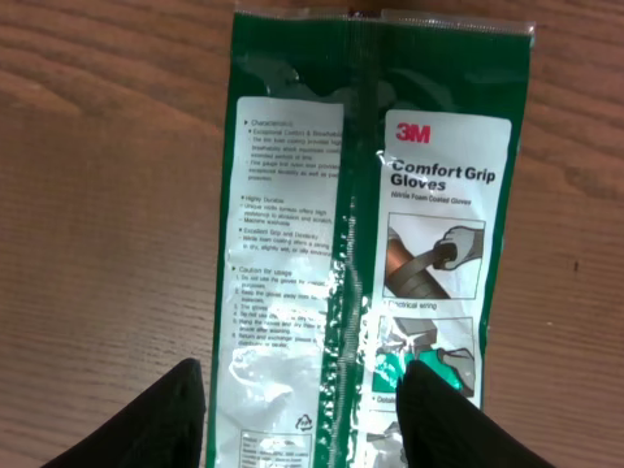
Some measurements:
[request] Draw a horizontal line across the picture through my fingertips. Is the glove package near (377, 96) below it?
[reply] no
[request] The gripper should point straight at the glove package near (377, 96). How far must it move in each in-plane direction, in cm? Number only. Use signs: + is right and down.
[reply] 4, -4
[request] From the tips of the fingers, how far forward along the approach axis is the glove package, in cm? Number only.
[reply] 13
